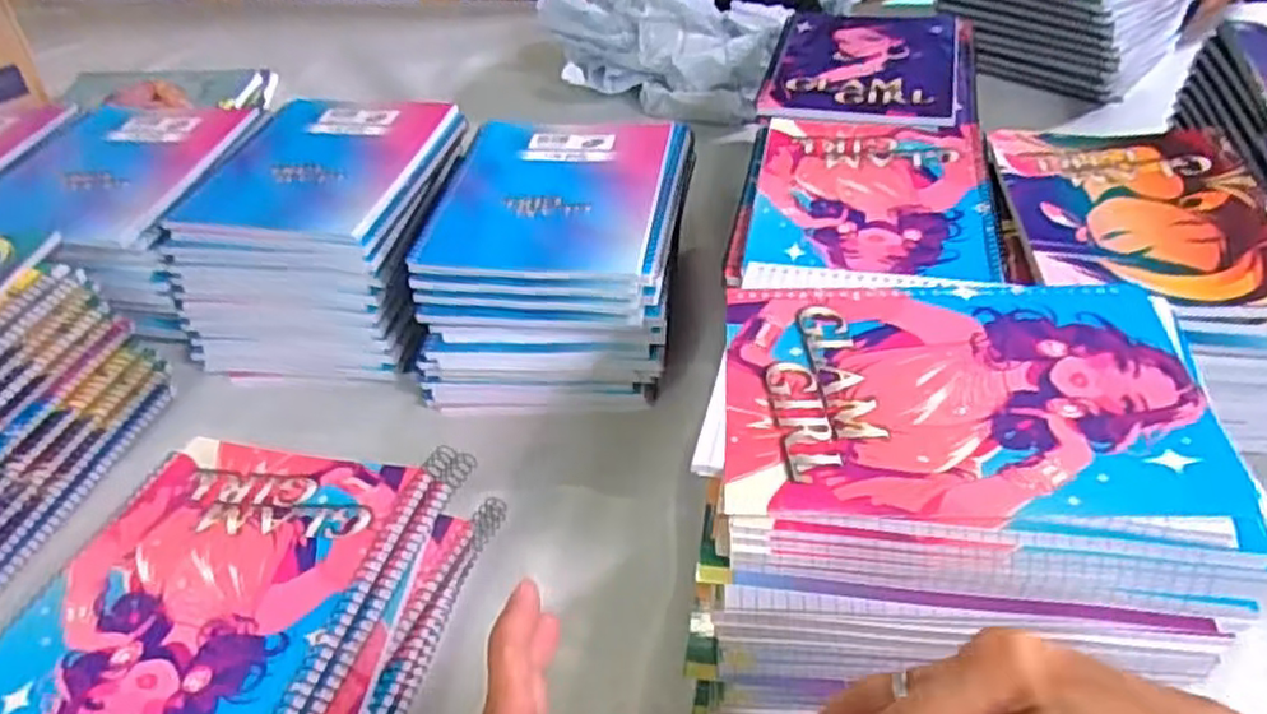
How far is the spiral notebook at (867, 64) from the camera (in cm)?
75.0
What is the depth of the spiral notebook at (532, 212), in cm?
63.5
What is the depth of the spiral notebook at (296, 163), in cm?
70.5
